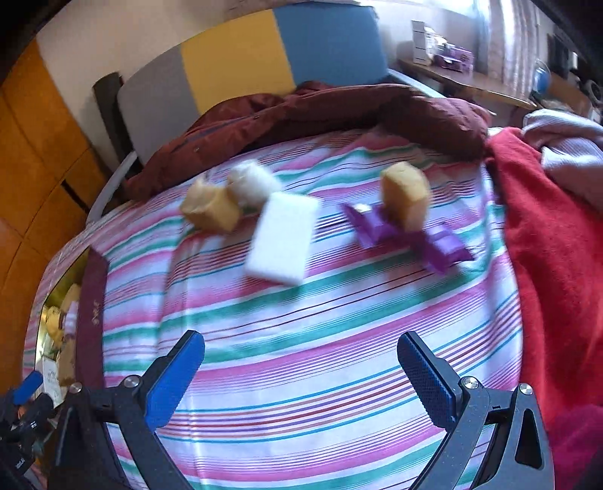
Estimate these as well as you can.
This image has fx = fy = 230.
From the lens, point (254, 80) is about 25 inches away.
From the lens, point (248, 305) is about 9 inches away.
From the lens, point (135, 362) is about 8 inches away.
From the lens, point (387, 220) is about 8 inches away.
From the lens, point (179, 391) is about 3 inches away.
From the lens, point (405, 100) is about 10 inches away.
